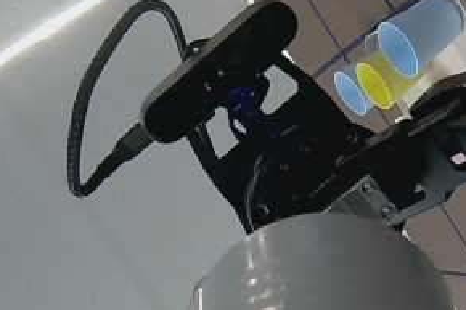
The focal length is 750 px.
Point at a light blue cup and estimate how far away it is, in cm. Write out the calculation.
Position in the image: (416, 34)
Endpoints: (385, 56), (460, 12)
Size in the image = √((460 − 385)² + (56 − 12)²) = 87 px
Real size ≈ 10.4 cm
Distance from the camera = focal length × real size / size in the image = 750 × 10.4 / 87 = 89.7 cm
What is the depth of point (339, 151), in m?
0.34
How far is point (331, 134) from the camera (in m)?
0.34
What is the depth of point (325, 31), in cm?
128.4
